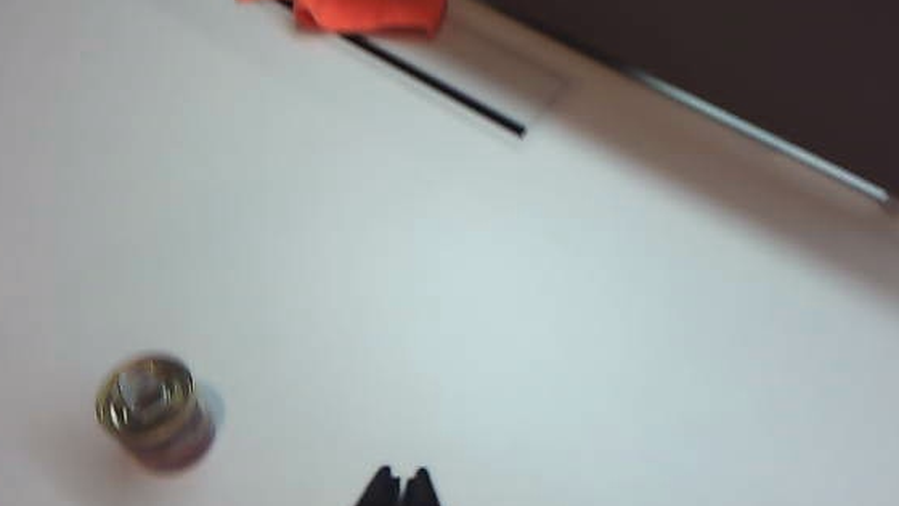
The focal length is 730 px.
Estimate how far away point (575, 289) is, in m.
0.587
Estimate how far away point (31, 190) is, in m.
0.592
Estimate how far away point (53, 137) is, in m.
0.626
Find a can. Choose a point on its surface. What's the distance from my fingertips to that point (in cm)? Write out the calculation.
Where the fingertips would meet: pixel (406, 500), depth ≈ 9.6 cm
Can: pixel (150, 407), depth ≈ 42.7 cm
Ahead = object depth - fingertip depth = 42.7 - 9.6 = 33.1 cm
Right of the fingertips ≈ -18.0 cm
Down from the fingertips ≈ 7.4 cm
Straight-line distance = √(ahead² + right² + down²) = √(33.1² + (-18.0)² + 7.4²) = 38.4 cm
